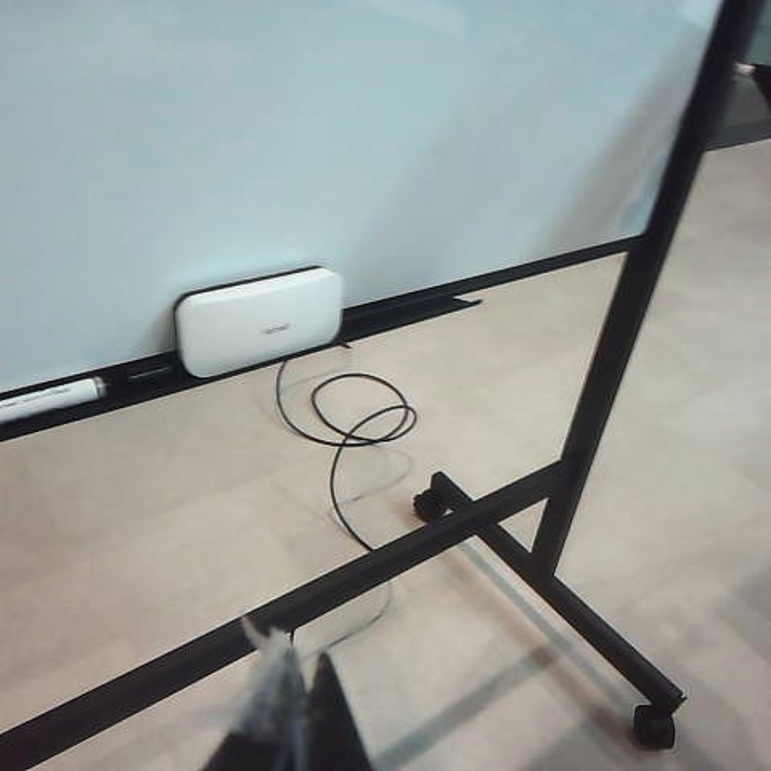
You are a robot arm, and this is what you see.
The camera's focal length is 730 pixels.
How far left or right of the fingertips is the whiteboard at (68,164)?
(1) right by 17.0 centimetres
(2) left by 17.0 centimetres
2
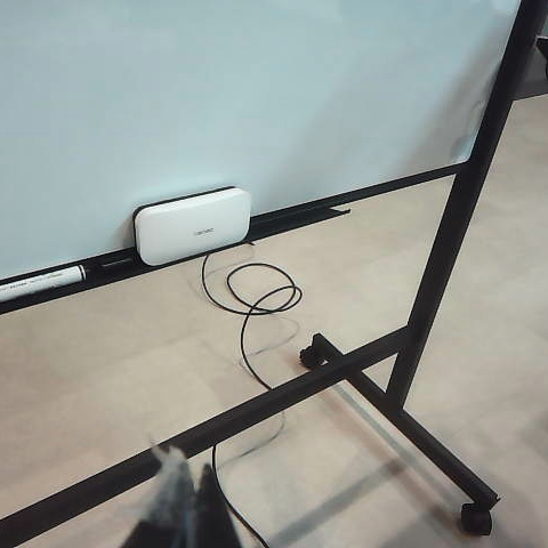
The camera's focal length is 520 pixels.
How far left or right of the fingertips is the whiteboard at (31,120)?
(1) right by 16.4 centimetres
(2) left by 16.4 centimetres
2
